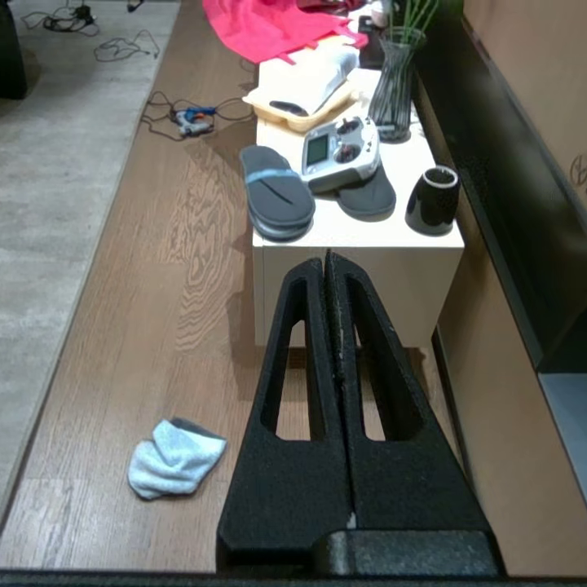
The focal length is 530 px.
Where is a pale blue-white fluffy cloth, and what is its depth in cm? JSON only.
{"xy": [173, 461], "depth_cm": 101.5}
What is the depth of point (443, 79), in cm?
125.3
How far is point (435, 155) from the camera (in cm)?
129.6
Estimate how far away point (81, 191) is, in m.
1.66
